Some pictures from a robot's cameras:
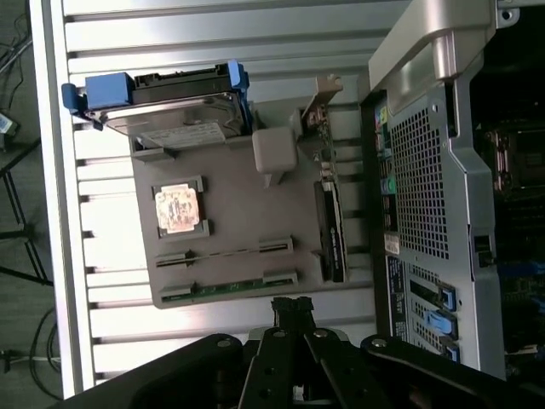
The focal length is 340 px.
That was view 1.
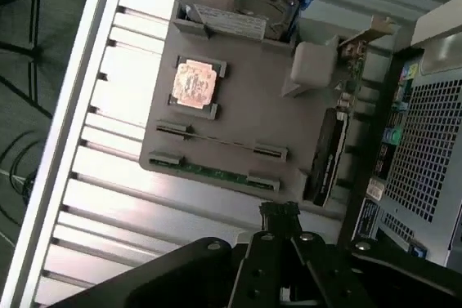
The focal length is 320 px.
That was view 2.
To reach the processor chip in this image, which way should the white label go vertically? down
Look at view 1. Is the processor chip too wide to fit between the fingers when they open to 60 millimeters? No.
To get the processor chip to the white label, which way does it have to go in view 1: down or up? up
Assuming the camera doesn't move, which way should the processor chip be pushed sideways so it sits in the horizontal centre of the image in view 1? right
